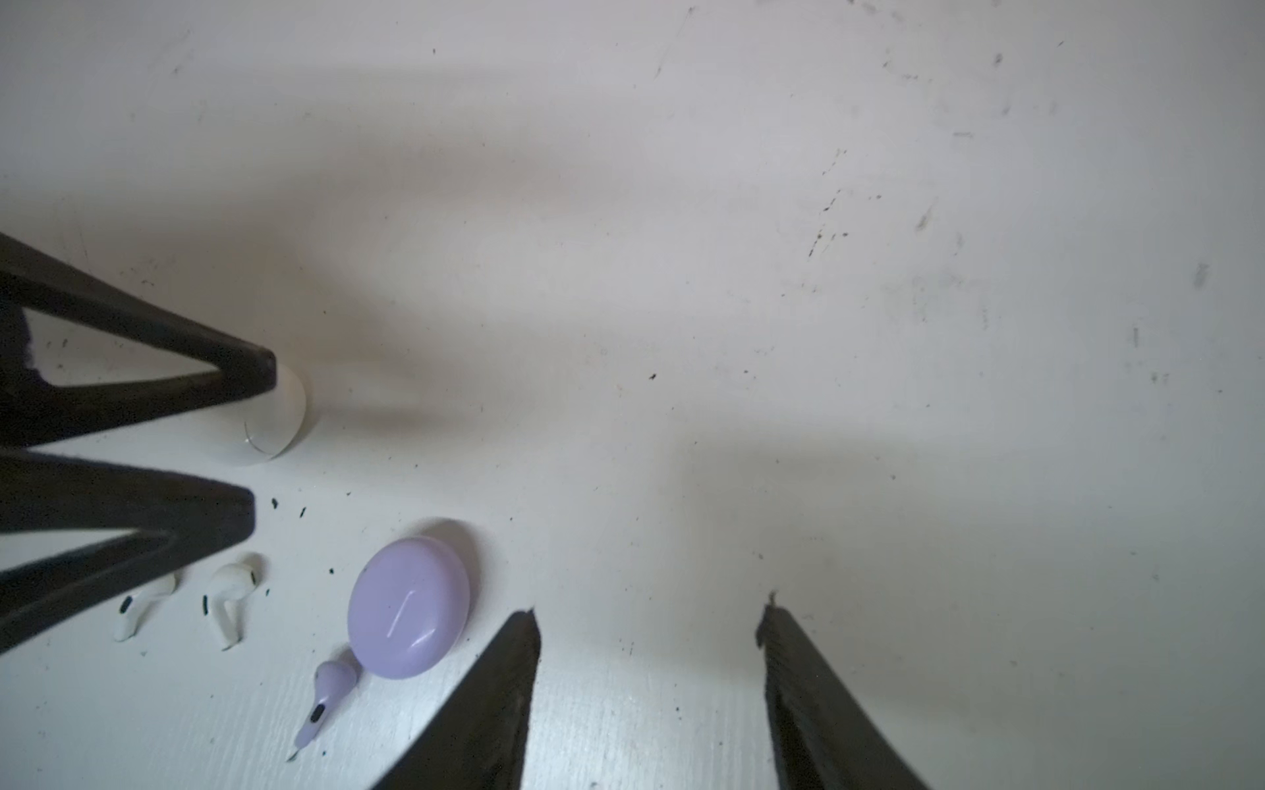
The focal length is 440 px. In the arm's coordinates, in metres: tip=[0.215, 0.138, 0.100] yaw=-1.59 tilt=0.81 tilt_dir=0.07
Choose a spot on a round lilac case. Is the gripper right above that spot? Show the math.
Round lilac case: at (410, 594)
Where the gripper would land: (666, 594)
Error right in the image ≈ -0.103 m
Error up in the image ≈ 0.001 m
Image right, in the arm's axes = (cos(yaw), sin(yaw)) = (cos(-1.59), sin(-1.59)) = (-0.019, -1.000)
Image up, in the arm's axes = (-sin(yaw), cos(yaw)) = (1.000, -0.019)
Move = error right · image right + error up · image up = -0.103 · (-0.019, -1.000) + 0.001 · (1.000, -0.019) = (0.003, 0.103) m
Target = tip + move = (0.215, 0.138) + (0.003, 0.103) = (0.218, 0.241) m
Length of the move = √(0.003² + 0.103²) = 0.103 m
Lined up (within 0.02 m)? 0.103 ≥ 0.02, so no
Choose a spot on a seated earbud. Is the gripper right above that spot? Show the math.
Seated earbud: at (230, 585)
Where the gripper would land: (666, 594)
Error right in the image ≈ -0.190 m
Error up in the image ≈ 0.004 m
Image right, in the arm's axes = (cos(yaw), sin(yaw)) = (cos(-1.59), sin(-1.59)) = (-0.019, -1.000)
Image up, in the arm's axes = (-sin(yaw), cos(yaw)) = (1.000, -0.019)
Move = error right · image right + error up · image up = -0.190 · (-0.019, -1.000) + 0.004 · (1.000, -0.019) = (0.008, 0.190) m
Target = tip + move = (0.215, 0.138) + (0.008, 0.190) = (0.223, 0.328) m
Length of the move = √(0.008² + 0.190²) = 0.190 m
Lined up (within 0.02 m)? 0.190 ≥ 0.02, so no
